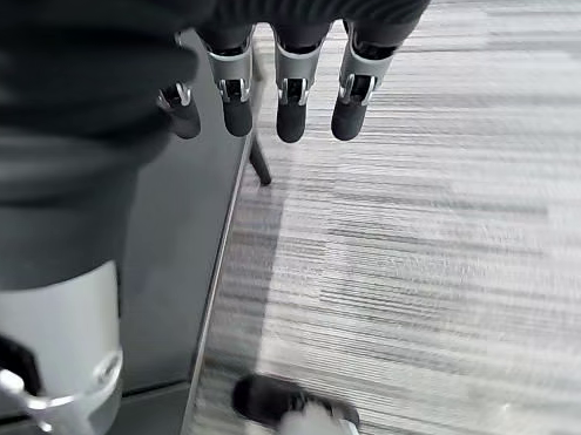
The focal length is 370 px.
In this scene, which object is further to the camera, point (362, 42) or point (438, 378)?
point (438, 378)

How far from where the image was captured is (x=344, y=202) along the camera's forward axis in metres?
0.665

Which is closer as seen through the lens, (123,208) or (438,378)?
(123,208)

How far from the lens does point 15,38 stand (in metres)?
0.049

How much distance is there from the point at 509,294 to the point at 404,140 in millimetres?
301

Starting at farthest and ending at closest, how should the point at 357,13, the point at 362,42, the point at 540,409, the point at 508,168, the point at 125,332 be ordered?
the point at 508,168
the point at 540,409
the point at 125,332
the point at 362,42
the point at 357,13

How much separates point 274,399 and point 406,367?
0.202 m

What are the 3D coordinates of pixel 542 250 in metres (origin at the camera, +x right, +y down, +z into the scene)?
(0.379, 0.049, 0.592)

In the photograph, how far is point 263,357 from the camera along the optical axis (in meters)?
0.604

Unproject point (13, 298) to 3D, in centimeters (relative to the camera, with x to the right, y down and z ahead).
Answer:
(-6.0, 1.8, 7.7)

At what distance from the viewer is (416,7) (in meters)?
0.087

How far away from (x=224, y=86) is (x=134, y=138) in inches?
3.22

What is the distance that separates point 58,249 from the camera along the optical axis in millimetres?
75

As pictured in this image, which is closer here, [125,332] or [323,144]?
[125,332]

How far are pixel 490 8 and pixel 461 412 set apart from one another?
28.20 inches

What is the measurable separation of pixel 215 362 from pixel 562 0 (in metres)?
0.908

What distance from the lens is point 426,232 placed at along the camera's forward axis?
2.055 feet

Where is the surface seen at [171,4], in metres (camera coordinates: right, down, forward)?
(-0.019, -0.035, 0.059)

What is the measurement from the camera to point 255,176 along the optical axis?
71.6cm

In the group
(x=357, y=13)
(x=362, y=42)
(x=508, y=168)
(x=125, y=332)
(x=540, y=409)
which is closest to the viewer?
(x=357, y=13)

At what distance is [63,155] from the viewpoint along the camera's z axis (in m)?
0.063

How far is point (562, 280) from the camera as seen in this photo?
0.575 m
